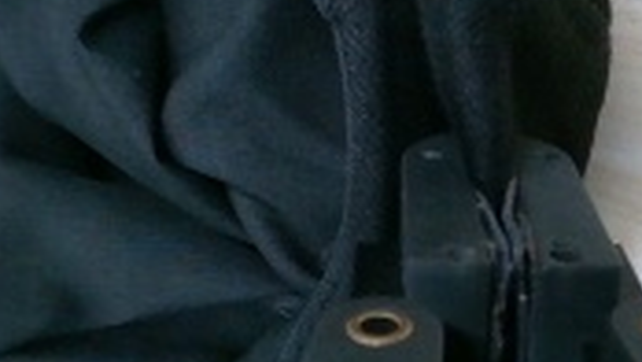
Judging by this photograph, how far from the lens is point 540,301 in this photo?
77 mm

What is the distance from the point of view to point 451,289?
79 millimetres

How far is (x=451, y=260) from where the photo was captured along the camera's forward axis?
78 millimetres

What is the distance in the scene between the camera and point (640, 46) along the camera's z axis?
0.480ft
